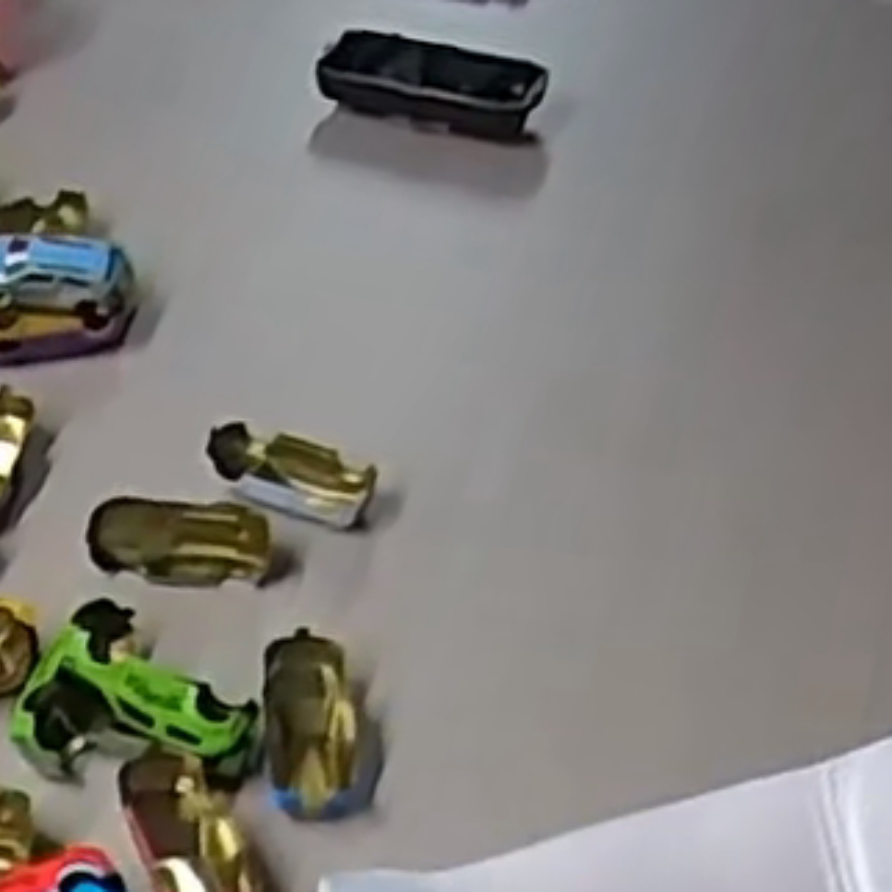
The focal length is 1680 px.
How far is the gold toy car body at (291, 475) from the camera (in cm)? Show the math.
Edges: (205, 445), (371, 501)
Physical size ≈ 6.6 cm
Size in pixels = √((371 − 205)² + (501 − 445)²) = 175 px
Depth = focal length × physical size / size in pixels = 1680 × 6.6 / 175 = 63.4 cm
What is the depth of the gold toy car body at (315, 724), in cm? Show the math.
Edges: (307, 628), (316, 821)
Physical size ≈ 6.1 cm
Size in pixels = √((316 − 307)² + (821 − 628)²) = 193 px
Depth = focal length × physical size / size in pixels = 1680 × 6.1 / 193 = 53.1 cm
